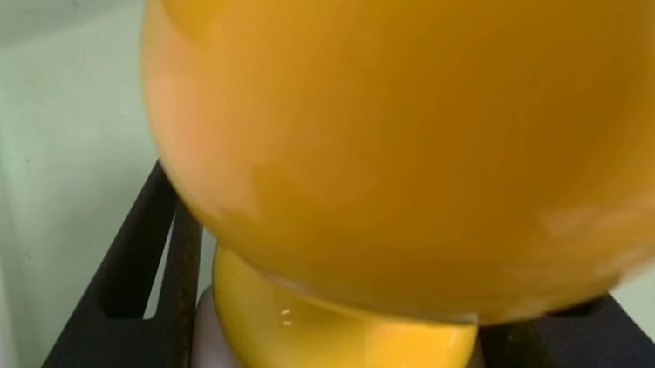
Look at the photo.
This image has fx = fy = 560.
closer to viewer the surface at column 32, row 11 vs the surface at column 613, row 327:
the surface at column 613, row 327
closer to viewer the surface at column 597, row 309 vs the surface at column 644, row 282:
the surface at column 597, row 309
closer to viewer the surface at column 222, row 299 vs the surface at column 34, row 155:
the surface at column 222, row 299
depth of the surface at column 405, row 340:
4 in
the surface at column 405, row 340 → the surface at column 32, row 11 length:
7 in
